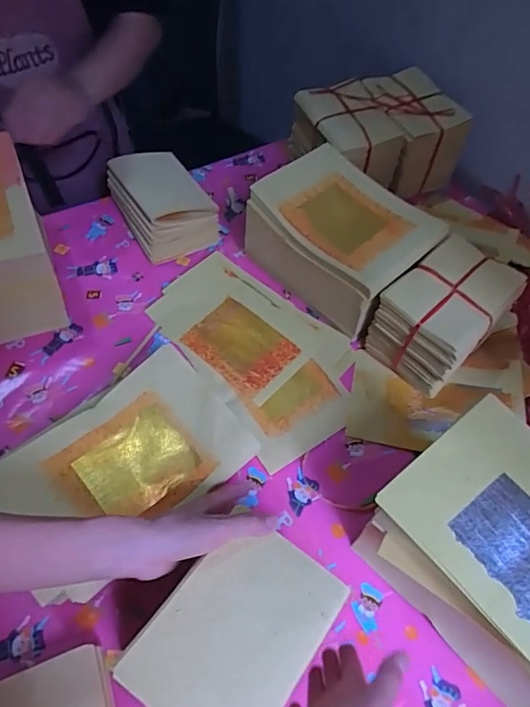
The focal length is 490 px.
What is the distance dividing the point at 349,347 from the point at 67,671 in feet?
1.64

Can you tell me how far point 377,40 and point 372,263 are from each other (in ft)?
3.51

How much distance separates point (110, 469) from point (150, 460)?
41 millimetres

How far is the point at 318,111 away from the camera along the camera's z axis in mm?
780

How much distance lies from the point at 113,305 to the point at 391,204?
1.412 ft

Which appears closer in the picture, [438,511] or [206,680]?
[206,680]

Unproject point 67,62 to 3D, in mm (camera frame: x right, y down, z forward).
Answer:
(-295, -434, 731)

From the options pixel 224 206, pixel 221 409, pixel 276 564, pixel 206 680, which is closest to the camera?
pixel 206 680

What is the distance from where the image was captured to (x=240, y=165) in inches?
35.31

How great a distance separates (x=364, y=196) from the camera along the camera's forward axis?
70.5 centimetres

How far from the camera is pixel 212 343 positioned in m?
0.69

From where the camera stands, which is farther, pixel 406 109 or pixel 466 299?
pixel 406 109

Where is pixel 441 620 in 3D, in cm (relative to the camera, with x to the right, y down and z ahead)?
(19.0, 28.8, 52.7)

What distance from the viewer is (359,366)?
2.300ft

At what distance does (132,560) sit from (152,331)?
1.241 ft

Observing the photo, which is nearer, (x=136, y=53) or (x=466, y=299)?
(x=466, y=299)

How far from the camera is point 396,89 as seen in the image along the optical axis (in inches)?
30.90

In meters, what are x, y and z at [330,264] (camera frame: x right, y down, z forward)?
(0.085, -0.115, 0.634)

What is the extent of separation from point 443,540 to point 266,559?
15.6cm

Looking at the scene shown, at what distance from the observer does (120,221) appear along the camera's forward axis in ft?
2.64

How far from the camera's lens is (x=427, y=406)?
2.200 feet

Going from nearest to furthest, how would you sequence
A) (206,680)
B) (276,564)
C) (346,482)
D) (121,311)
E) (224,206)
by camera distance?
(206,680) < (276,564) < (346,482) < (121,311) < (224,206)

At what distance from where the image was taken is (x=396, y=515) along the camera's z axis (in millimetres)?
439
